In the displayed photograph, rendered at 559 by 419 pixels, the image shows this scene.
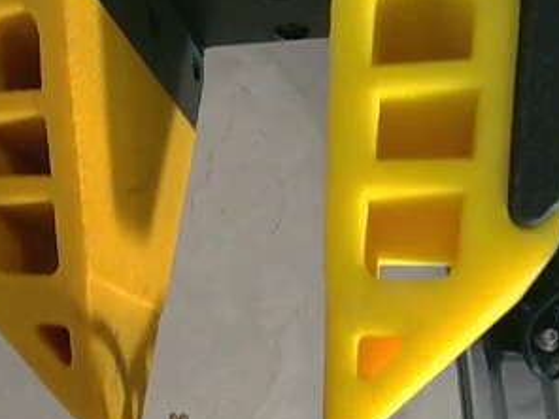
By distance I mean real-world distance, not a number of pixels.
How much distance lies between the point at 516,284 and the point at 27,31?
68mm

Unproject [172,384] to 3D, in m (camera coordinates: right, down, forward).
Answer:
(-0.068, 0.111, 0.461)

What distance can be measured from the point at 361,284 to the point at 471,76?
25 millimetres

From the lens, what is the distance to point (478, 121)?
84 mm

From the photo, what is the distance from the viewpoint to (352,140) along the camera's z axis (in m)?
0.086

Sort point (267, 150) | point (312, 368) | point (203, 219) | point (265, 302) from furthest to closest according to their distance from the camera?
point (267, 150) → point (203, 219) → point (265, 302) → point (312, 368)

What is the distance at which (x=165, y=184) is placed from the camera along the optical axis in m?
0.124

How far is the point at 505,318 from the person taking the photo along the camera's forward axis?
47.8 cm

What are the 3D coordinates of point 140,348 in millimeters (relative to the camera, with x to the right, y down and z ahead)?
(-20, 20, 107)

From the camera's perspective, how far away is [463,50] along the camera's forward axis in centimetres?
8.9

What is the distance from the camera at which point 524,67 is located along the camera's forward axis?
0.083 meters

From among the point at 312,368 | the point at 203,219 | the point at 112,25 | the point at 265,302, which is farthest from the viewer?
the point at 203,219

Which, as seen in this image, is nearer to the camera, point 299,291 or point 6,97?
point 6,97

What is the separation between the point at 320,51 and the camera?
0.691 metres

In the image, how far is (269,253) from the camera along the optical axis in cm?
53.2

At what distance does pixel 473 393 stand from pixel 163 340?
196 mm

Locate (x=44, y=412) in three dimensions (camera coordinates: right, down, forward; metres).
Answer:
(-0.148, 0.128, 0.445)

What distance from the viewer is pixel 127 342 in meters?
0.103

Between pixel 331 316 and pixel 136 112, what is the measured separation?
0.046 metres

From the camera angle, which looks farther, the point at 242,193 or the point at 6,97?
the point at 242,193

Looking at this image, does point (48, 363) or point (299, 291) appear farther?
point (299, 291)

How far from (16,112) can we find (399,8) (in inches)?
1.89
